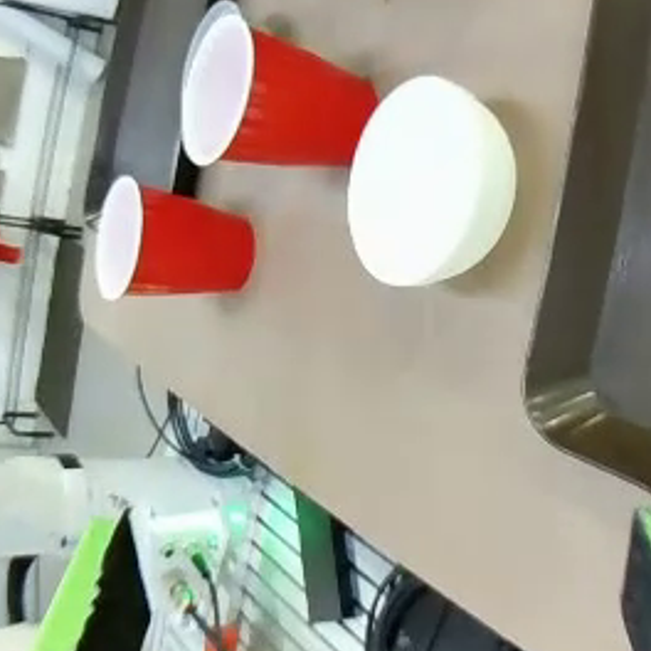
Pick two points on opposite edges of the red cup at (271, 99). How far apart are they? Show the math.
Real size ≈ 7.9 cm
Edge pixels: (236, 159), (300, 50)
Size in the image = sqrt((300 - 236)^2 + (159 - 50)^2) = 126 px
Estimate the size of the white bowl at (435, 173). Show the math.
Real size ≈ 10.8 cm
Edge pixels: (431, 77), (431, 282)
Size in the image = 282 - 77 = 205 px
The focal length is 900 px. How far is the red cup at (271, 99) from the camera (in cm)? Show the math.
Depth = focal length * real size / size in the image = 900 * 7.9 / 126 = 56.4 cm
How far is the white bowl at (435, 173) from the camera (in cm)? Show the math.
Depth = focal length * real size / size in the image = 900 * 10.8 / 205 = 47.4 cm
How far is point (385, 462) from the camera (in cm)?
53.9
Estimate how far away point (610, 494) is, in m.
0.395
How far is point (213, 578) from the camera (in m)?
0.963
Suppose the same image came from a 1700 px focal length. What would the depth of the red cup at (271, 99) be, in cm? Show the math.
Depth = focal length * real size / size in the image = 1700 * 7.9 / 126 = 106.6 cm
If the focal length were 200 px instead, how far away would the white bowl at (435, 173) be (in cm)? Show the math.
Depth = focal length * real size / size in the image = 200 * 10.8 / 205 = 10.5 cm
